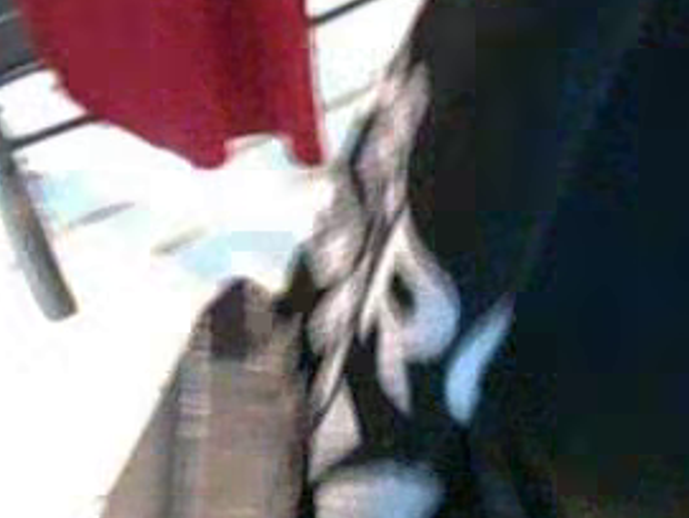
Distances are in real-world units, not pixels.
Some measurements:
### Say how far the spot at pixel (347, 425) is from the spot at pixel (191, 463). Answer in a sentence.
It comes to 11 mm.

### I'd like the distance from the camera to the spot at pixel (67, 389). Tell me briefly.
Approximately 1031 mm.

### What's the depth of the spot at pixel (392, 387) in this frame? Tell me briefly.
Maybe 72 mm.

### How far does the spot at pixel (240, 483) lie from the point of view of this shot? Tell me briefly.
Somewhere near 72 mm.

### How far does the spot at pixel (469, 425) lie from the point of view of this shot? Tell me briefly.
73 mm from the camera.

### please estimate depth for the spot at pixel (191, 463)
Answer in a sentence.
It's 73 mm away.

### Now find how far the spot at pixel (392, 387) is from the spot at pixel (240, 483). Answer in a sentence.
That's roughly 12 mm.

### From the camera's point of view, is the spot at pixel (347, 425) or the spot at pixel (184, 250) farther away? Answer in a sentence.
The spot at pixel (184, 250) is farther.

